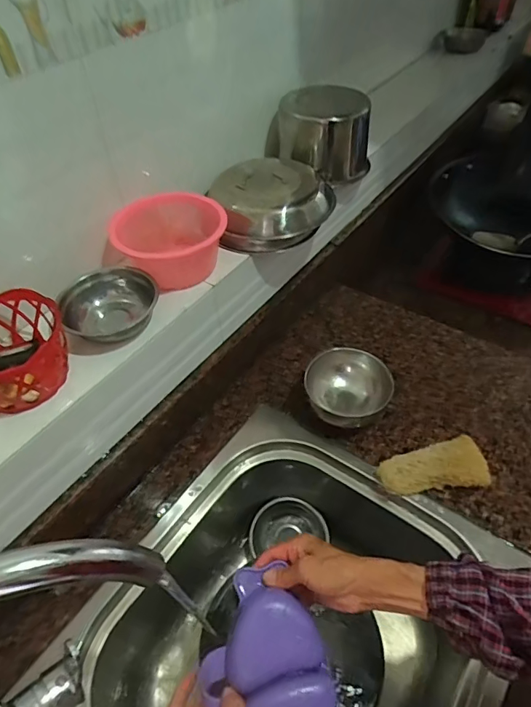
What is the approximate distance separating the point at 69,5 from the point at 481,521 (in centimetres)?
75.2

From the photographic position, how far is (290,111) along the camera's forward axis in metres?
0.736

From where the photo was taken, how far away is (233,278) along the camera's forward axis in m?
0.649

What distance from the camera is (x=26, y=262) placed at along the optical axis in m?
0.595

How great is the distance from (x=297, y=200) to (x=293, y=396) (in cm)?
30.3

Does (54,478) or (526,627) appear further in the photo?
(54,478)

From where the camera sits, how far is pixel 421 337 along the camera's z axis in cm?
80.5

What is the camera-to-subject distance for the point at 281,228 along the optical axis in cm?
67.5

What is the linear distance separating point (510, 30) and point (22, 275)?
128.0cm

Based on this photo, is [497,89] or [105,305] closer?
[105,305]

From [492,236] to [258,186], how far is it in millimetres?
638

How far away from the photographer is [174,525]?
62.7 centimetres

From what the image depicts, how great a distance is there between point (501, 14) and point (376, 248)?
77.0 centimetres

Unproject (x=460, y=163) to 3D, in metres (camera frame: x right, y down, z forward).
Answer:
(0.435, -0.426, 1.035)

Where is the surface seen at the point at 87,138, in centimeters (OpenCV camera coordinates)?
(-21.4, -25.8, 54.9)

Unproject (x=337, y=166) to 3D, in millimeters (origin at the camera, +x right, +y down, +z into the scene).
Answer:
(128, -335, 829)

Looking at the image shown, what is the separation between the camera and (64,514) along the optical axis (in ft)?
1.816

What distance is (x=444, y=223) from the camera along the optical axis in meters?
1.012

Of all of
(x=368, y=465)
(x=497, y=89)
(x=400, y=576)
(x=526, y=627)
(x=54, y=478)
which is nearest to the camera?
(x=526, y=627)

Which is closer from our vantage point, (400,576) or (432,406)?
(400,576)

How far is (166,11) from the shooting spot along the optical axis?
0.553 m

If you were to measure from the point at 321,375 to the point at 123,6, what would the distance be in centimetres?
52.4

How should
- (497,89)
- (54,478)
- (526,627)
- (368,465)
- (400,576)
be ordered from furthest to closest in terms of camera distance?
(497,89) → (368,465) → (54,478) → (400,576) → (526,627)
